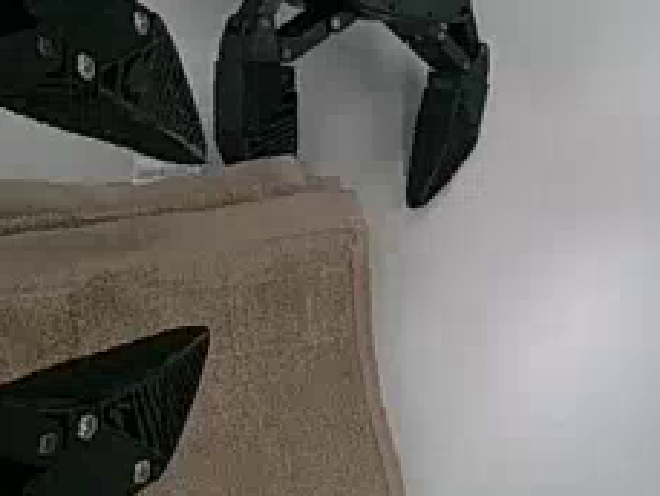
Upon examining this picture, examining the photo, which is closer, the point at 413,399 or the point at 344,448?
the point at 344,448

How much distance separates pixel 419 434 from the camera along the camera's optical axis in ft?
1.10

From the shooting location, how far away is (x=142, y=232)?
27.4cm

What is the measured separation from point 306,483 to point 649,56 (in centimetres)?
41.0

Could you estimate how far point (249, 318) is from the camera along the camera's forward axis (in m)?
0.29

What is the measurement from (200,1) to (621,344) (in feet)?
1.09

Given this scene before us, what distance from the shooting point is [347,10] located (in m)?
0.28

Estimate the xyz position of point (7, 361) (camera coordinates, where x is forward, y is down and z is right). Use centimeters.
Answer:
(25.2, 4.2, -11.8)

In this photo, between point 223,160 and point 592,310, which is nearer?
point 223,160

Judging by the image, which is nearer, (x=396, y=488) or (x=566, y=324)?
(x=396, y=488)

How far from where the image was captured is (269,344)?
29.7cm

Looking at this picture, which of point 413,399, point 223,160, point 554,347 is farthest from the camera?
point 554,347

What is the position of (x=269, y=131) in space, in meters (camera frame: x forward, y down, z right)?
(0.291, -0.053, -0.026)

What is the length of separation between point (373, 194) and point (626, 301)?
0.674 ft

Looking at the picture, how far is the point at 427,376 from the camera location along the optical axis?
1.126 feet

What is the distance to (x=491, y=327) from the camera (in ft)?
1.20

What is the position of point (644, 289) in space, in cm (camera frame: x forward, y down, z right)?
(42.2, 3.0, 22.5)

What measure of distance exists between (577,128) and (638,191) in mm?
71

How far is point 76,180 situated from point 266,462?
0.15 meters

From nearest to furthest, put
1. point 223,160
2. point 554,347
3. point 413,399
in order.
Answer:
point 223,160 < point 413,399 < point 554,347

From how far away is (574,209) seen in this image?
1.334 ft

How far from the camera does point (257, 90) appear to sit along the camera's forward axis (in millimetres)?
280

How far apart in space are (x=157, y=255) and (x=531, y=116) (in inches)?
10.19
